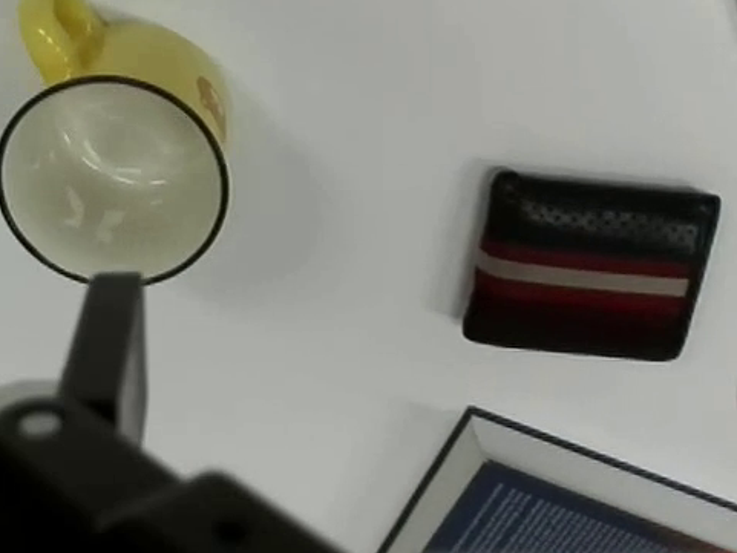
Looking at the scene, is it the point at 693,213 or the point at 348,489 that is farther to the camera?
the point at 348,489

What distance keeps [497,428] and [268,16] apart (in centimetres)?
25.5

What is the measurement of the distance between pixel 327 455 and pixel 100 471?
52.9 centimetres

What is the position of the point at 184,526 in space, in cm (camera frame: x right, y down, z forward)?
(-1.5, 2.0, 9.3)

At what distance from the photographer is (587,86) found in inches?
20.68

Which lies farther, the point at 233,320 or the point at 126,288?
the point at 233,320

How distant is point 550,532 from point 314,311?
0.165 metres

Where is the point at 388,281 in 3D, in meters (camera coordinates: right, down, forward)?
(0.009, 0.002, 0.575)

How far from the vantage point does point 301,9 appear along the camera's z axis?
1.637ft

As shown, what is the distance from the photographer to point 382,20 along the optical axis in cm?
50.4

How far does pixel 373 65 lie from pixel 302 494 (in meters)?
0.258

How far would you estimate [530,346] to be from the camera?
22.47 inches

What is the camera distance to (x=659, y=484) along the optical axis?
644mm

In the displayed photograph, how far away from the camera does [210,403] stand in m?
0.611

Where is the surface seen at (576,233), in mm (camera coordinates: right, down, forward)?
(96, -21, 542)

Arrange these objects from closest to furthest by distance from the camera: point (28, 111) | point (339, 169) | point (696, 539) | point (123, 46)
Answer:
point (28, 111)
point (123, 46)
point (339, 169)
point (696, 539)

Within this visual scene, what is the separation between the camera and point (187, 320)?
1.913 feet

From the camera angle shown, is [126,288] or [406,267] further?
[406,267]

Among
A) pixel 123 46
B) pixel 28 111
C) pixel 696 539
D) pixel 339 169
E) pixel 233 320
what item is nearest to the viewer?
pixel 28 111

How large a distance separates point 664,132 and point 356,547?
0.294 meters

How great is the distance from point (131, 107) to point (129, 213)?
0.163 ft

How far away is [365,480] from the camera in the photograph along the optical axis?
640 mm

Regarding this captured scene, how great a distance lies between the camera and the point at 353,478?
0.639 m
